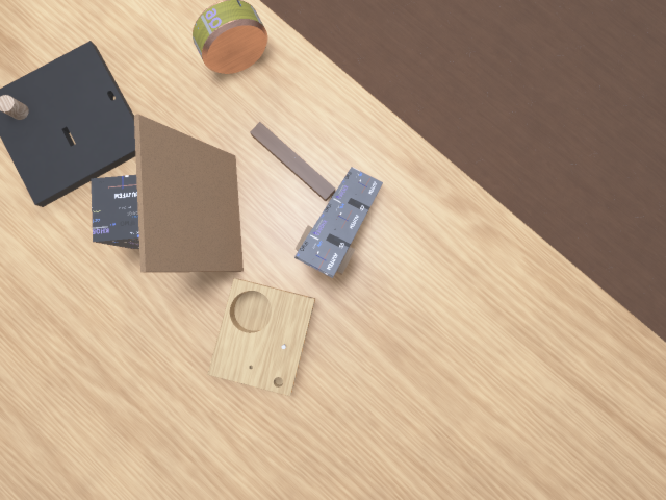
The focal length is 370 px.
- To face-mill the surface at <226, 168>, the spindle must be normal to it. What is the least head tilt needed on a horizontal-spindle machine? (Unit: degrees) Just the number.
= 24
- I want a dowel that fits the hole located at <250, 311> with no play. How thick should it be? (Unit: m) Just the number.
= 0.050
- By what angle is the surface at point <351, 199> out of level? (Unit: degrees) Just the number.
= 29
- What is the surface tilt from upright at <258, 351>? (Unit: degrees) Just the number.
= 90
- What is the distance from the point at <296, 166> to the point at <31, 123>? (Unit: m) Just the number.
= 0.342
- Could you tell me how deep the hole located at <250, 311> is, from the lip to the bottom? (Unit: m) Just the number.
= 0.022
